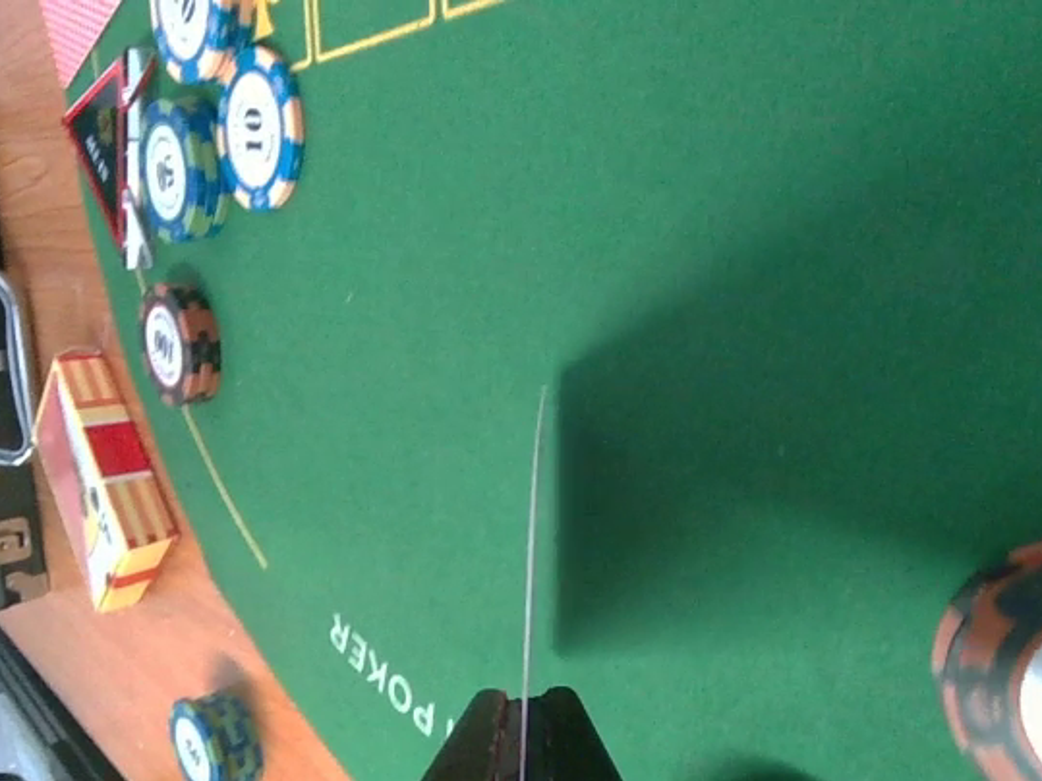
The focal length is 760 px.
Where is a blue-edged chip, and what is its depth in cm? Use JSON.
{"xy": [261, 136], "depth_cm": 19.4}
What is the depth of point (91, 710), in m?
0.449
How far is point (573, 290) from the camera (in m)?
0.139
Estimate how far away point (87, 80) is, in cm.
27.1
